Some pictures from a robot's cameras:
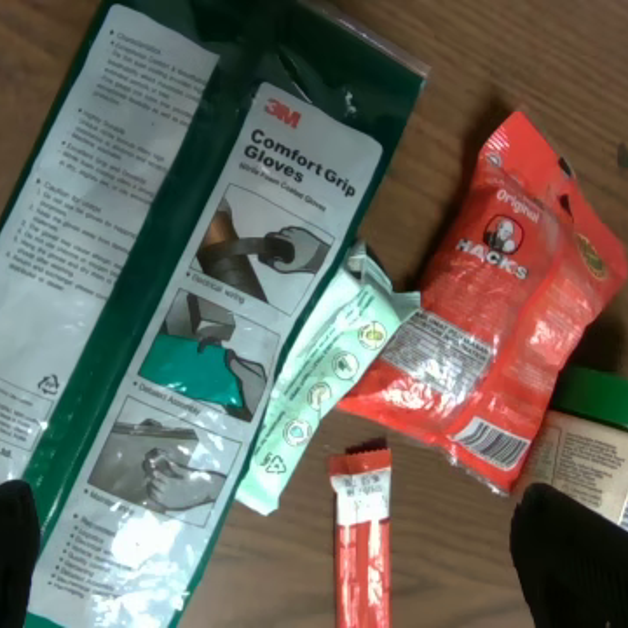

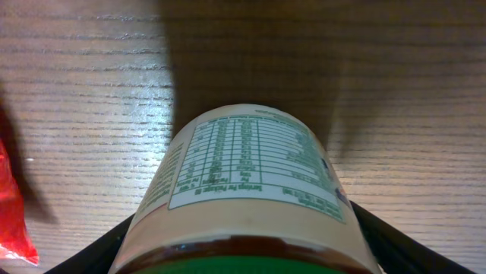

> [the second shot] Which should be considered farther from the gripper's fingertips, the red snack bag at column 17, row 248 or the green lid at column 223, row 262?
the red snack bag
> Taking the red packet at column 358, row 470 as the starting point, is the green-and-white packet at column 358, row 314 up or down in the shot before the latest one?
up
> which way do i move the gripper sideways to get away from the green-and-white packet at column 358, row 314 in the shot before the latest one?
left
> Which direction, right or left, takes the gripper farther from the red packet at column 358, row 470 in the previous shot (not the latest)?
left
